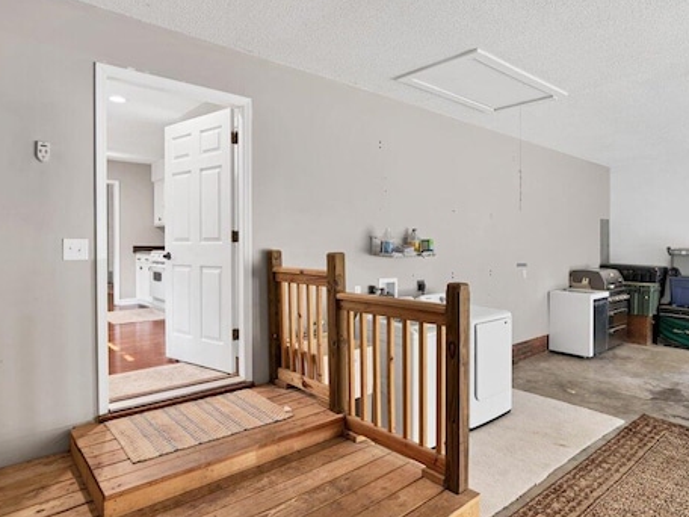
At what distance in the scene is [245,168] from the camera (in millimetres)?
3047

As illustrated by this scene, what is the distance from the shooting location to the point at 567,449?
3.15m

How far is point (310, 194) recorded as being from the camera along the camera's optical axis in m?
3.40

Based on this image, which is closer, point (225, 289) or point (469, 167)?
point (225, 289)

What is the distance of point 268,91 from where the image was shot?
3119mm

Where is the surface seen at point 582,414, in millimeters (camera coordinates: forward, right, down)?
(3744, 1993, 1303)

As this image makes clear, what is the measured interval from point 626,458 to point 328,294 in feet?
7.60

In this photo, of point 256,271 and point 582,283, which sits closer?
point 256,271

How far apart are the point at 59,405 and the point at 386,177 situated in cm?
283

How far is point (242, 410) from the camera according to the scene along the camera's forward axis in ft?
8.60

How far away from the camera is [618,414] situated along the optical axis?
148 inches

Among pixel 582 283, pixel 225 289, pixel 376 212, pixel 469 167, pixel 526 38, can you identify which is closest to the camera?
pixel 526 38

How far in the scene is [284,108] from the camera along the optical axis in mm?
3217

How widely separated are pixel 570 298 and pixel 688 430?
239 centimetres

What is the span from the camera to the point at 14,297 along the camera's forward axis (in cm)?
226

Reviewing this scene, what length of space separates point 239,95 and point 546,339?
4.93 metres

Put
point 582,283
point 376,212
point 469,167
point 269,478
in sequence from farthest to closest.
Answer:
point 582,283 > point 469,167 > point 376,212 > point 269,478

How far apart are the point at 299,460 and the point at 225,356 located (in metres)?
1.18

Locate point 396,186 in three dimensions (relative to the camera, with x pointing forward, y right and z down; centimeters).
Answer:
(404, 48, -65)

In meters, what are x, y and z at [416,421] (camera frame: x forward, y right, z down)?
(3.26, 0.52, 1.17)

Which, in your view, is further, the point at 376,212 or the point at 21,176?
the point at 376,212

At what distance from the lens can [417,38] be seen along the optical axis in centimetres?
272

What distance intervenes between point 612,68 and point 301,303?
109 inches
